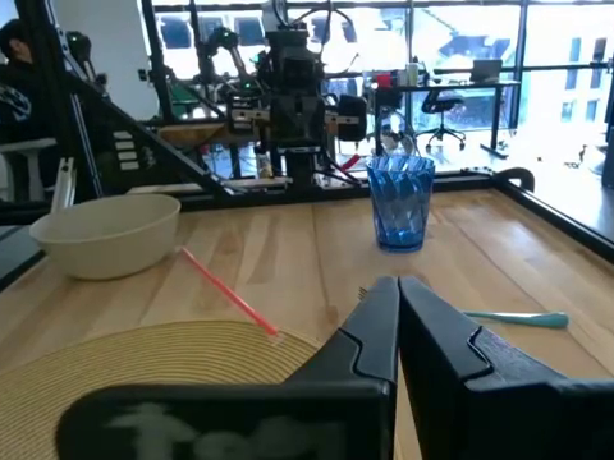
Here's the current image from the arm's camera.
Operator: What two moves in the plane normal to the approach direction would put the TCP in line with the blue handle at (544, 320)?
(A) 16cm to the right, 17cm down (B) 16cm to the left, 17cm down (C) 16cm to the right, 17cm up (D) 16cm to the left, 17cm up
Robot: (A)
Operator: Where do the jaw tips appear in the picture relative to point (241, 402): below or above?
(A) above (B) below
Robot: (A)
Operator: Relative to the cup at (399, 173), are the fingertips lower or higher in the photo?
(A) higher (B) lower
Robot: (B)
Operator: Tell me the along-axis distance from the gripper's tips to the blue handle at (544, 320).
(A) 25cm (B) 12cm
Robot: (A)
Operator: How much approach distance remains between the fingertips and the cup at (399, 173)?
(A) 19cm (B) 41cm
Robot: (B)
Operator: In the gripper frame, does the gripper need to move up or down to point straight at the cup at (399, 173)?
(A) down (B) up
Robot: (A)
